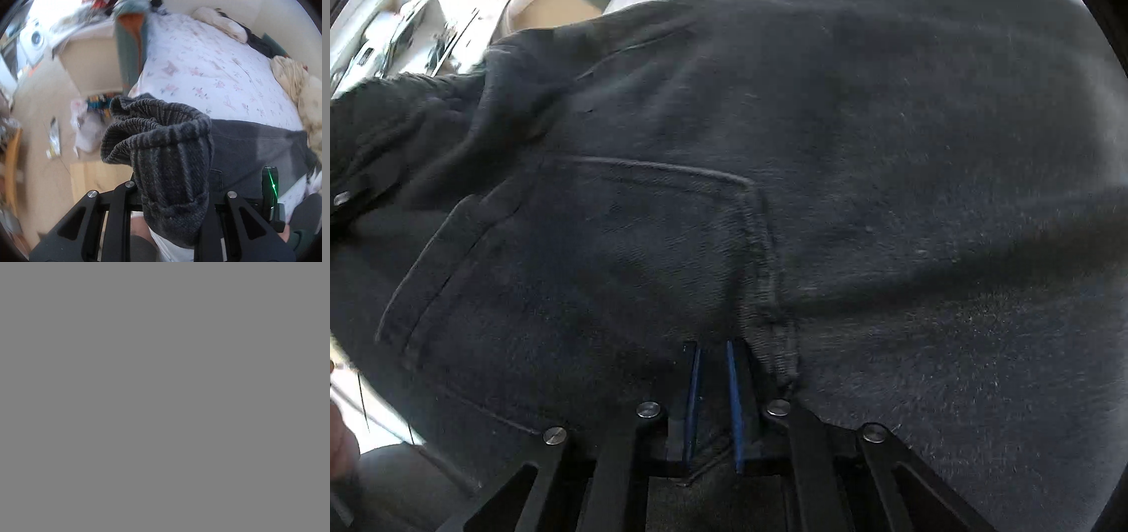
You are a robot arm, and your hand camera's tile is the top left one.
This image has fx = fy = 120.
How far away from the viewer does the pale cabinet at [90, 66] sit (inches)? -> 19.9 inches.
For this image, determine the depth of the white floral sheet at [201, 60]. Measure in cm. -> 41.6 centimetres.
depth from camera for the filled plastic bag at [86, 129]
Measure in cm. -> 61.4 centimetres.
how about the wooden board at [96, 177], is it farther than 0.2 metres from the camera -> Yes.
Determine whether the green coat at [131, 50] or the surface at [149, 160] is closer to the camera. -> The surface at [149, 160].
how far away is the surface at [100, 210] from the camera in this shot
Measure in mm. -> 61 millimetres.
